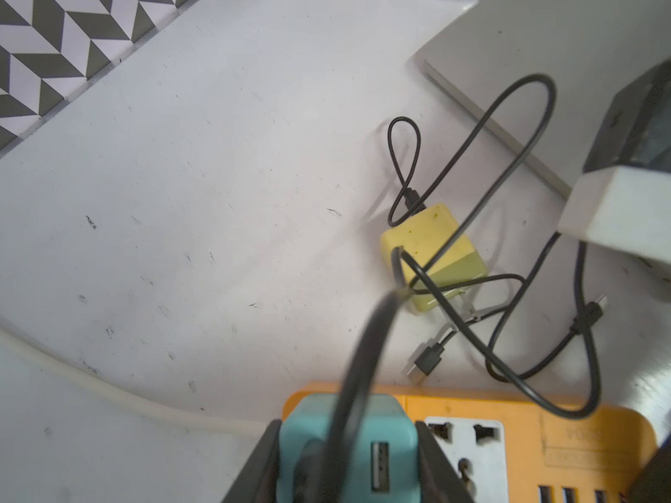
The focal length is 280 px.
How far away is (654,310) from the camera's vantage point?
15.2cm

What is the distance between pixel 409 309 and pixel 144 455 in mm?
173

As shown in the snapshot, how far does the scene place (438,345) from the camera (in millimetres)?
153

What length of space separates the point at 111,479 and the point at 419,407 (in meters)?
0.179

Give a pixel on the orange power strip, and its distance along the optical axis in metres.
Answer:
[589,439], 0.121 metres

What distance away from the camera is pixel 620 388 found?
0.144 m

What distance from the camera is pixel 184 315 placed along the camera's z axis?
0.578 feet

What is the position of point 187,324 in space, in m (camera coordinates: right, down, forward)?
(-0.094, 0.044, 0.174)

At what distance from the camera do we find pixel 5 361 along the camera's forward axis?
17.9 cm

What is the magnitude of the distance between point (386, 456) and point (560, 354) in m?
0.127

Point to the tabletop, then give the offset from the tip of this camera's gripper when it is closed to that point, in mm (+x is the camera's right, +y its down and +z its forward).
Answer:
(170, 218), offset (-114, -76, 104)

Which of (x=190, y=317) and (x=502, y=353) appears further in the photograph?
(x=190, y=317)

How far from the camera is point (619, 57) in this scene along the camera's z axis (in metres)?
0.187

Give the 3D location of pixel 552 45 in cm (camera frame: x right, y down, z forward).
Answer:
(14.2, -12.7, 19.5)

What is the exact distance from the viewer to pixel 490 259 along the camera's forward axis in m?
0.165

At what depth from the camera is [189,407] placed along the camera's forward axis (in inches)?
6.33

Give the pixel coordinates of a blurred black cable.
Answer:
[366,348]

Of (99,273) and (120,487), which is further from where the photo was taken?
(99,273)

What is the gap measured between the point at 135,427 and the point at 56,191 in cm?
18.0
